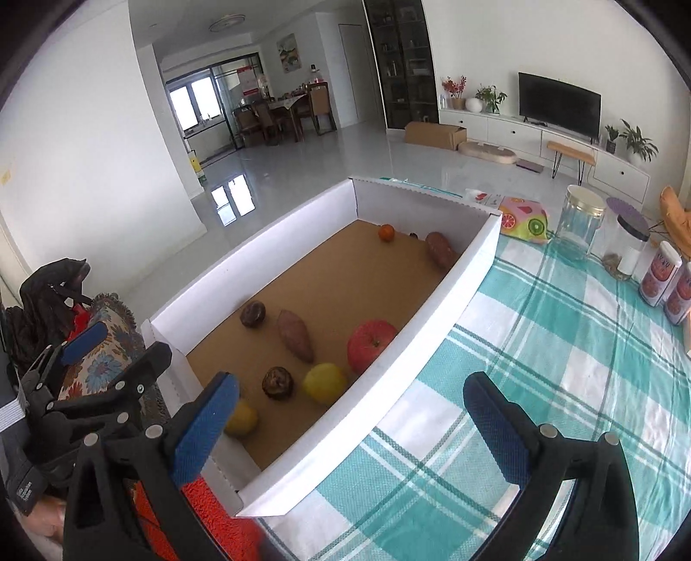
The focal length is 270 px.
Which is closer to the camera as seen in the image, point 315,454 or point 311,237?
point 315,454

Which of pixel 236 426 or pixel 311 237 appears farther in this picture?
pixel 311 237

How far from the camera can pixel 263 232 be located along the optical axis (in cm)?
40.9

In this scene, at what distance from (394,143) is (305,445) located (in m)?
3.144

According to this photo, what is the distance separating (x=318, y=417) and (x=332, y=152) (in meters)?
3.056

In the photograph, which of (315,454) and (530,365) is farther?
(530,365)

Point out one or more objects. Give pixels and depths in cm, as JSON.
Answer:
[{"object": "green checked cloth", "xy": [540, 345], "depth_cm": 29.0}]

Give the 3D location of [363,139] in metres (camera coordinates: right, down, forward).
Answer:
(0.189, -2.020, 2.982)

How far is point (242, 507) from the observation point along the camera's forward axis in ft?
0.470

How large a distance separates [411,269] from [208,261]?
5.056ft

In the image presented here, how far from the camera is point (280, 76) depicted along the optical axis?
3.564 meters

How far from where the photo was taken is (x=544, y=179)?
1671mm

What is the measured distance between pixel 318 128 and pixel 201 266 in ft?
10.627

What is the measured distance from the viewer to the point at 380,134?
9.967ft

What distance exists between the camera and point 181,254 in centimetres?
173.4

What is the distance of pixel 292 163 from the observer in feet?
8.985

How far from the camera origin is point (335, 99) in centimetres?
332.2

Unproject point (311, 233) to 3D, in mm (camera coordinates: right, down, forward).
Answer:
(-71, -119, 486)
